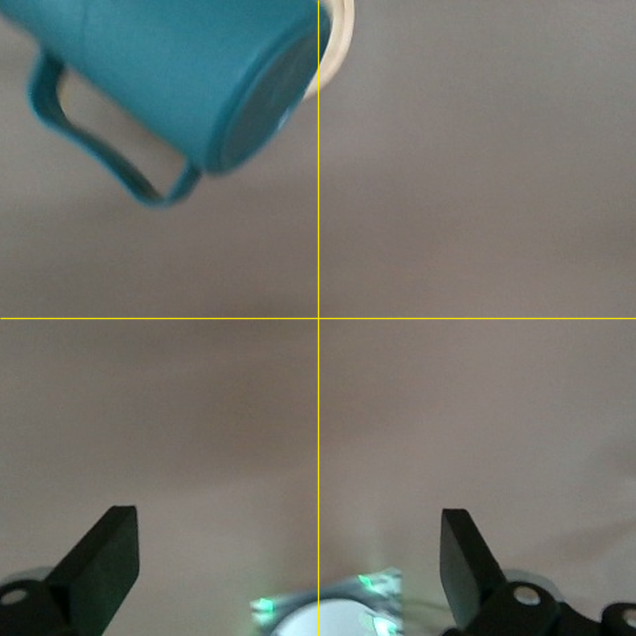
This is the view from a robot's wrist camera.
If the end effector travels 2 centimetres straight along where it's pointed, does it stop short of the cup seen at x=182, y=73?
yes

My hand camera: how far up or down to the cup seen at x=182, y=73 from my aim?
up 15.1 centimetres

